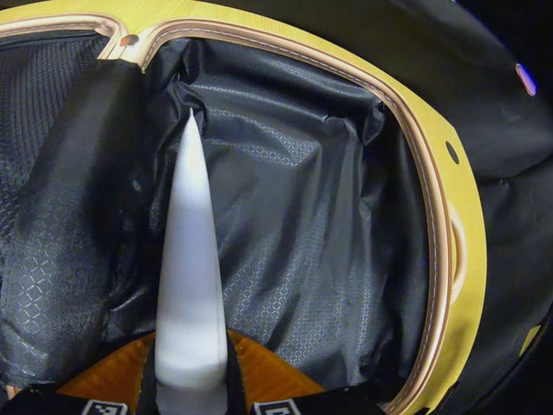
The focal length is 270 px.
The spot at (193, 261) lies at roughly 115 mm from the camera.
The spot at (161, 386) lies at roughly 79 mm from the camera.
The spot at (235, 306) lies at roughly 135 mm from the camera.
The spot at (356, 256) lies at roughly 187 mm from the camera.
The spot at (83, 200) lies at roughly 71 mm from the camera.
